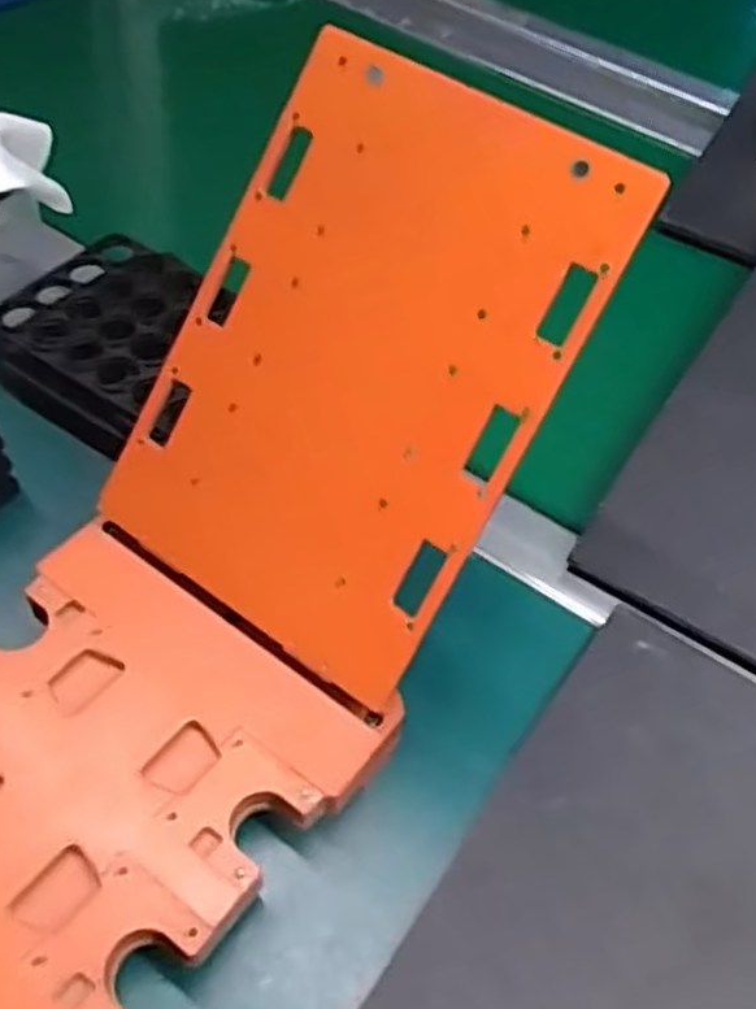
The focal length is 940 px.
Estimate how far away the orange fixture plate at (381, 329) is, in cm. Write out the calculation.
Edge pixels: (498, 99), (238, 619)
Real size ≈ 23.7 cm
Size in the image = √((498 - 238)² + (619 - 99)²) = 581 px
Depth = focal length · real size / size in the image = 940 · 23.7 / 581 = 38.3 cm
